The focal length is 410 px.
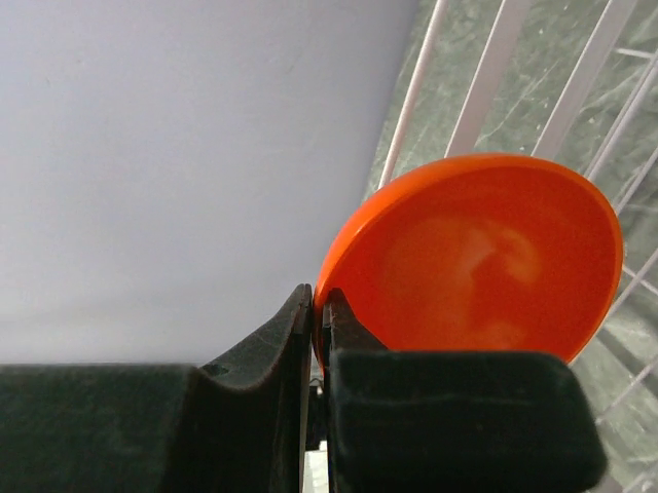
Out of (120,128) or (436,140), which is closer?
(436,140)

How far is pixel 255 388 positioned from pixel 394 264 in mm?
136

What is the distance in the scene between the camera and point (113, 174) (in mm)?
600

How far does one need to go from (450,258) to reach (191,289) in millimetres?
661

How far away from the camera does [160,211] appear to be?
64.9 centimetres

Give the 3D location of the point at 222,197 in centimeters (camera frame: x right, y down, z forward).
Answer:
(-18.5, -7.4, 65.5)

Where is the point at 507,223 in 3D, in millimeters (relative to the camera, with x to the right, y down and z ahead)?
(70, -8, 164)

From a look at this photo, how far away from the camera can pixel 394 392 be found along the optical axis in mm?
32

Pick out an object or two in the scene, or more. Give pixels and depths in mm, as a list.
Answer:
- bright orange-red bowl (483, 262): 176 mm

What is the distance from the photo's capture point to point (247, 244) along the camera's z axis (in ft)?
2.351

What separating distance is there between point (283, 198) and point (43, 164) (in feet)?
1.145

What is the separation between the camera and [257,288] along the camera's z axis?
77.7cm

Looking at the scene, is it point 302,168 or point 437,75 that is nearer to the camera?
point 437,75

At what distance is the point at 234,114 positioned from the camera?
0.584 m

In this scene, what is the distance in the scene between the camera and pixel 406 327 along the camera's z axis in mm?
185

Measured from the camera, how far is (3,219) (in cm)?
60.7

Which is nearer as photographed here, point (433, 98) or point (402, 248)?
point (402, 248)
